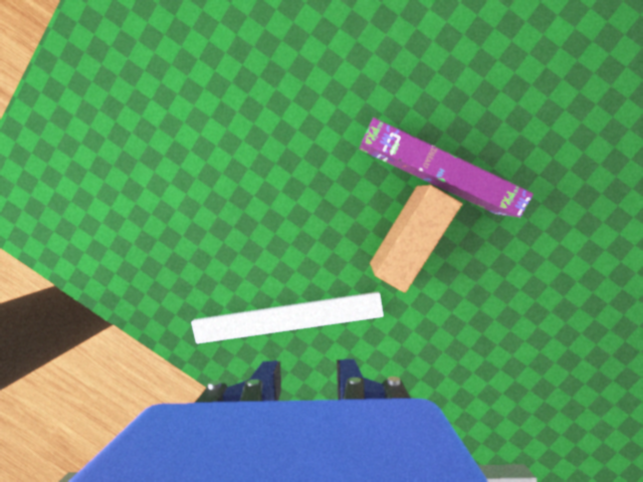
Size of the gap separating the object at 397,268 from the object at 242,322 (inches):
0.7 inches
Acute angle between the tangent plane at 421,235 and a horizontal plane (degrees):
0°
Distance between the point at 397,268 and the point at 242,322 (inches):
5.6 inches
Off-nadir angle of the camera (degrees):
9°
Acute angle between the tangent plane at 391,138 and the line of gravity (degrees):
90°
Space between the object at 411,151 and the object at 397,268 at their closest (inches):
0.3 inches
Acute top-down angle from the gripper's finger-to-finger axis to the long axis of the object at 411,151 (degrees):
27°
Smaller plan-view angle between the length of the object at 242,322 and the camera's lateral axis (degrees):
10°
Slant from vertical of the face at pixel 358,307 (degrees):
90°
